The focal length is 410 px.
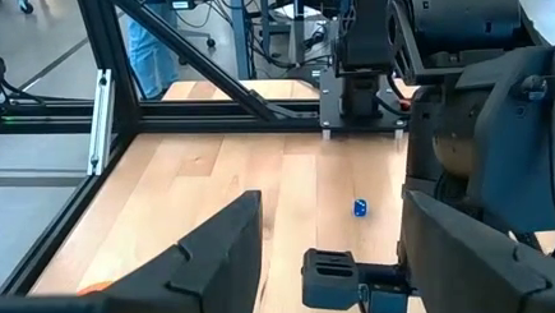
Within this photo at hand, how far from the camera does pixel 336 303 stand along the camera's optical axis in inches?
9.63

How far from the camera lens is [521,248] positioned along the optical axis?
0.241 feet

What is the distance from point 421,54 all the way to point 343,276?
0.137 m

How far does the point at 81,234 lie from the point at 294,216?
24.3cm

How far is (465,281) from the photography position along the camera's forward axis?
0.076 meters

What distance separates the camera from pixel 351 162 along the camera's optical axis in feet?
1.851

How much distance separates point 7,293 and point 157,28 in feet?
1.159

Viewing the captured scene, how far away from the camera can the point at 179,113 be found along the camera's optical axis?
67.8 centimetres

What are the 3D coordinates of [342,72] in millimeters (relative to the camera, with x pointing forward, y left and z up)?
(571, -91, 118)

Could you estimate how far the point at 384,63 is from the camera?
54.0 cm

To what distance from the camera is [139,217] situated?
50.4cm

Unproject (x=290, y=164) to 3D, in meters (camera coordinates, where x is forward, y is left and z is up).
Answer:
(0.570, -0.018, -0.010)

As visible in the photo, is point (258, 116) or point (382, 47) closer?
point (382, 47)

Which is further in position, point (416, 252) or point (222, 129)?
point (222, 129)

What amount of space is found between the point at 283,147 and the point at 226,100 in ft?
0.472

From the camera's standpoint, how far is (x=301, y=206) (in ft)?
1.642

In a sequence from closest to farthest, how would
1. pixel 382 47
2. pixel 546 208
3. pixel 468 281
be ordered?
pixel 468 281
pixel 546 208
pixel 382 47

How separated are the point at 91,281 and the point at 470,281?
0.432 metres

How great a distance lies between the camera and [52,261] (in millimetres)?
457

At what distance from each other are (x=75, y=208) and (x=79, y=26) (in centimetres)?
368.9

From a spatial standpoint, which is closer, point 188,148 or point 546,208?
point 546,208

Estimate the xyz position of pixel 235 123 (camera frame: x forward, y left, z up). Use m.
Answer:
(0.637, 0.063, 0.051)

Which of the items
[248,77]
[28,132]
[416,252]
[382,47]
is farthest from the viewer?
[248,77]
